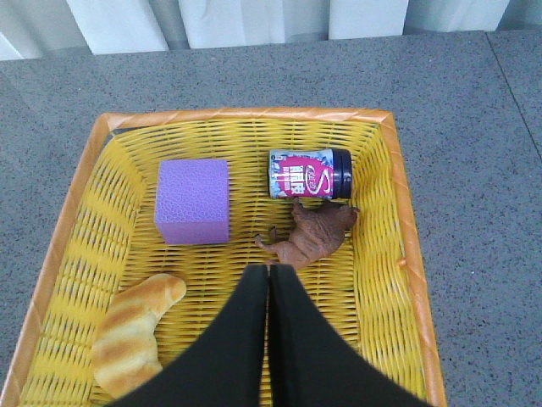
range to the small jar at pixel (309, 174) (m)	0.387
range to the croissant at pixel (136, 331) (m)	0.326
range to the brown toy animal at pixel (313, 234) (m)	0.371
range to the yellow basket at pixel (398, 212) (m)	0.349
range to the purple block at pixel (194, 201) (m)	0.356
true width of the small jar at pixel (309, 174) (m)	0.043
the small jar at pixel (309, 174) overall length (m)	0.078
